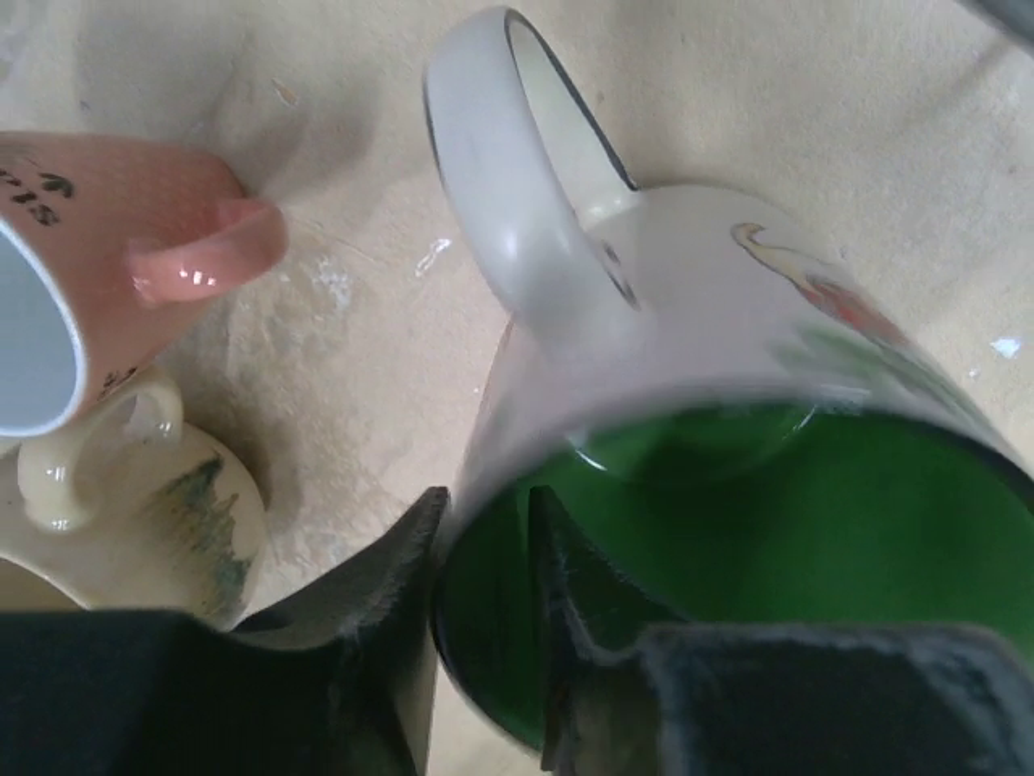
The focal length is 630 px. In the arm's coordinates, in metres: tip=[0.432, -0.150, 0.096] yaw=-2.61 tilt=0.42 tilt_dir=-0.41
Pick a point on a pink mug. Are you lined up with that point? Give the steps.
Pink mug: pixel (126, 233)
Where the gripper would land: (490, 499)
Error right in the picture ~ -0.091 m
Error up in the picture ~ 0.055 m
Picture right, in the arm's axes = (cos(yaw), sin(yaw)) = (cos(-2.61), sin(-2.61)) = (-0.862, -0.507)
Picture up, in the arm's axes = (-sin(yaw), cos(yaw)) = (0.507, -0.862)
Move = error right * picture right + error up * picture up = -0.091 * (-0.862, -0.507) + 0.055 * (0.507, -0.862) = (0.106, -0.001) m
Target = tip + move = (0.432, -0.150) + (0.106, -0.001) = (0.538, -0.151) m
Length of the move = sqrt(0.106**2 + (-0.001)**2) = 0.106 m
Lined up (within 0.02 m)? 0.106 >= 0.02, so no
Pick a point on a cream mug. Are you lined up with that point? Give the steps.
Cream mug: pixel (141, 516)
Where the gripper would land: (490, 499)
Error right in the picture ~ -0.124 m
Error up in the picture ~ -0.042 m
Picture right, in the arm's axes = (cos(yaw), sin(yaw)) = (cos(-2.61), sin(-2.61)) = (-0.862, -0.507)
Picture up, in the arm's axes = (-sin(yaw), cos(yaw)) = (0.507, -0.862)
Move = error right * picture right + error up * picture up = -0.124 * (-0.862, -0.507) + (-0.042) * (0.507, -0.862) = (0.086, 0.099) m
Target = tip + move = (0.432, -0.150) + (0.086, 0.099) = (0.518, -0.051) m
Length of the move = sqrt(0.086**2 + 0.099**2) = 0.131 m
Lined up (within 0.02 m)? 0.131 >= 0.02, so no
